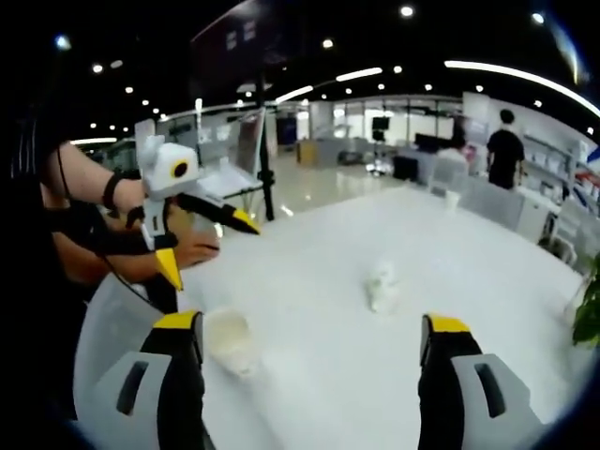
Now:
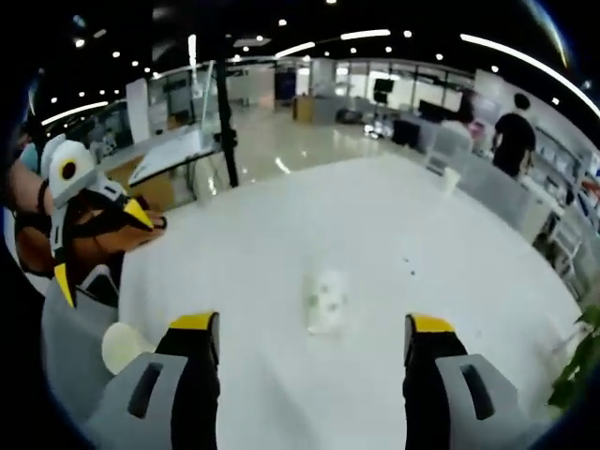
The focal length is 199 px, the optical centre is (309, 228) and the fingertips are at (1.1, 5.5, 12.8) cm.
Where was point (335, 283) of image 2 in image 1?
[390, 269]
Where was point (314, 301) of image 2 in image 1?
[378, 283]
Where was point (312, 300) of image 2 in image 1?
[376, 282]
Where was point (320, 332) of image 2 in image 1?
[381, 308]
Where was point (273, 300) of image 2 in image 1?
[339, 293]
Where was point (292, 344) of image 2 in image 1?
[359, 321]
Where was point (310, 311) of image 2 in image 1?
[374, 291]
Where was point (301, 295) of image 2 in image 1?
[360, 287]
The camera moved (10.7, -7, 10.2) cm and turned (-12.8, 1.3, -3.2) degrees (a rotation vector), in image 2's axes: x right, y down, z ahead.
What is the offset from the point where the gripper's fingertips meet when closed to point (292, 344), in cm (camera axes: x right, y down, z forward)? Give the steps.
Same point in image 1: (359, 321)
Lens distortion: large, but it mostly cancels out here
With the camera's turn undone = (359, 321) rotated by (12.8, -1.3, 3.2) degrees = (347, 273)
Parallax in y = 273 - 344 = -71 px
Pixels from centre = 273 - 228 = 45 px
Depth = (focal length * move down - pixels from centre * move ahead) / parallax = (199 * (-7) - 45 * 10.2) / (-71) = (-1393 - 459) / (-71) = -1852 / (-71) = 26.1 cm
Right of the camera ~ -2.6 cm
Down from the camera ~ 17.4 cm
Offset = (right, down, depth) - fingertips = (-2.6, 17.4, 26.1) - (1.1, 5.5, 12.8) = (-3.7, 11.9, 13.3) cm
Between the fingers? no
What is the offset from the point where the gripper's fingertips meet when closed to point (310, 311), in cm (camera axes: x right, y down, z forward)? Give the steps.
Same point in image 1: (374, 291)
Lens distortion: small
With the camera's turn undone = (374, 291) rotated by (12.8, -1.3, 3.2) degrees = (364, 248)
Parallax in y = 248 - 311 = -63 px
Pixels from centre = 248 - 228 = 20 px
Depth = (focal length * move down - pixels from centre * move ahead) / parallax = (199 * (-7) - 20 * 10.2) / (-63) = (-1393 - 204) / (-63) = -1597 / (-63) = 25.3 cm
Right of the camera ~ 0.1 cm
Down from the camera ~ 11.3 cm
Offset = (right, down, depth) - fingertips = (0.1, 11.3, 25.3) - (1.1, 5.5, 12.8) = (-1.0, 5.8, 12.5) cm
Between the fingers? no
